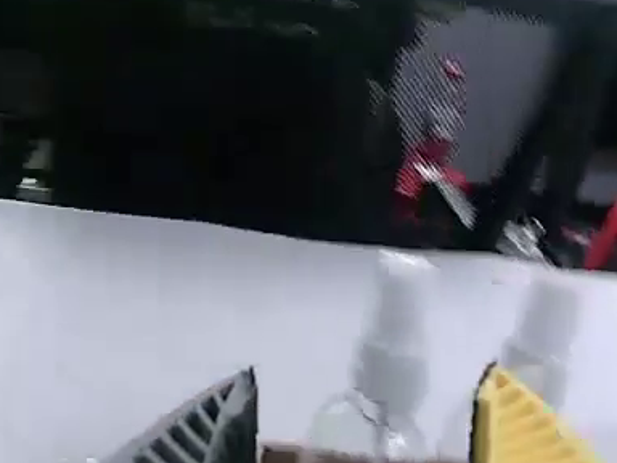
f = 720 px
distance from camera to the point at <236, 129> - 0.76 metres
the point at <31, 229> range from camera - 0.57 metres
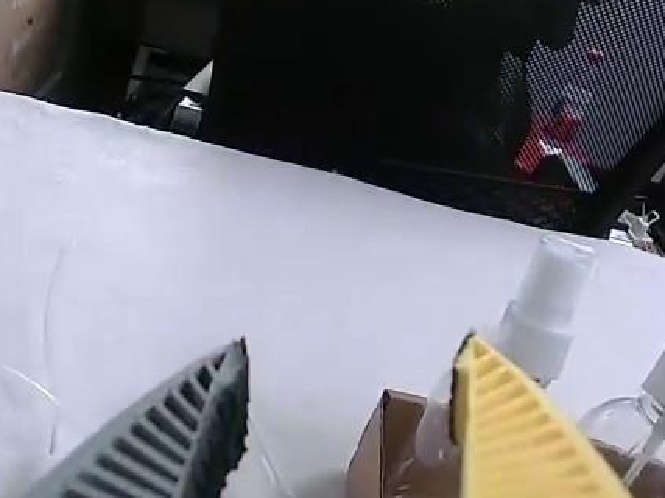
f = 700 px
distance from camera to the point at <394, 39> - 0.72 metres
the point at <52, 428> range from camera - 0.35 metres
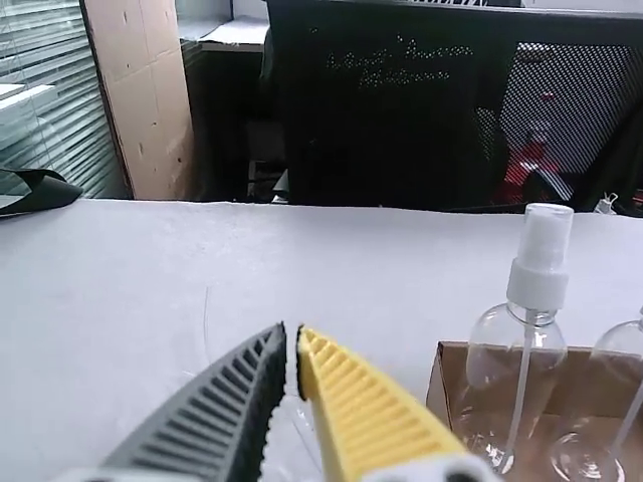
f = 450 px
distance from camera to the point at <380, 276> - 0.48 metres
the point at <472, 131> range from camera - 0.70 metres
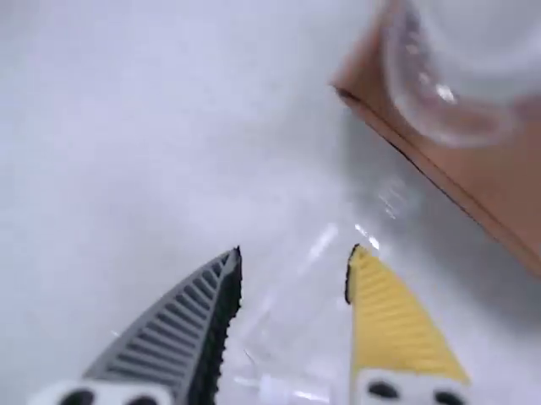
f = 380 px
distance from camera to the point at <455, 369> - 0.08 metres
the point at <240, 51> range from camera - 0.20 metres
